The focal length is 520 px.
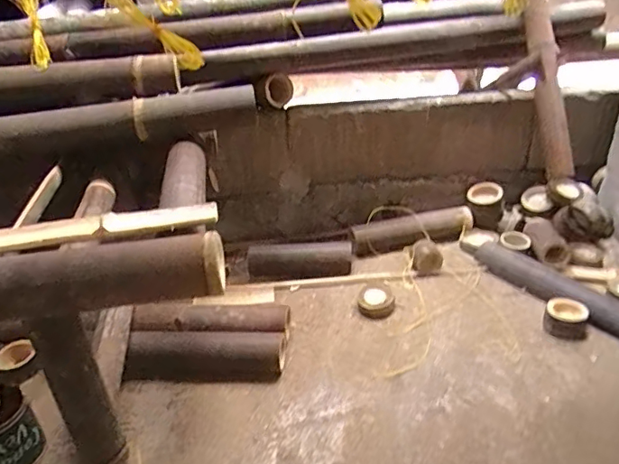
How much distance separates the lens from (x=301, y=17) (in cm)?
113.2

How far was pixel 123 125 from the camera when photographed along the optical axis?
106.3cm

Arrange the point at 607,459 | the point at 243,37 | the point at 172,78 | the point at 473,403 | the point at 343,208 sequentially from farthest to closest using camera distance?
the point at 343,208 > the point at 243,37 > the point at 172,78 > the point at 473,403 > the point at 607,459

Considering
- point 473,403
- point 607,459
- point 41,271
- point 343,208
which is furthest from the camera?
point 343,208

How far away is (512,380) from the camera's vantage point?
929 millimetres

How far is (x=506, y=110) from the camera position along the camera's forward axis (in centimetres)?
133.5

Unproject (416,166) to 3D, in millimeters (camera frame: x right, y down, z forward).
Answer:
(277, -169, 1338)

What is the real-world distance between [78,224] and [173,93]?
17.33 inches

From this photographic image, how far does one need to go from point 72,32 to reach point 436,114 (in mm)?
853

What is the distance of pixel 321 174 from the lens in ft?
4.482

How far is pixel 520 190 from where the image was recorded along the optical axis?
4.723 ft

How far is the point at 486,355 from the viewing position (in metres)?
0.994

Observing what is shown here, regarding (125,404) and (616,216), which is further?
(616,216)

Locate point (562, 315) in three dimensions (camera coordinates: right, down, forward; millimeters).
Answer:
(508, 167, 1038)

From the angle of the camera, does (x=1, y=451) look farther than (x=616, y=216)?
No

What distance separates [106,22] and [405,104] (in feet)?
2.348

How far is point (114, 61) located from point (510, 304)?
0.983 meters

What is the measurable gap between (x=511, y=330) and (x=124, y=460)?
2.486 ft

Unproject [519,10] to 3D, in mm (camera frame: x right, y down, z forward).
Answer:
(506, -534, 1247)

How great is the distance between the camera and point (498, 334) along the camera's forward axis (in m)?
1.043

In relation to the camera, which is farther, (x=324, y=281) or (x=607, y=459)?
(x=324, y=281)

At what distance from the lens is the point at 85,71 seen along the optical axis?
42.05 inches

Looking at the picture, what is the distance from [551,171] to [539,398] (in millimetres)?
663
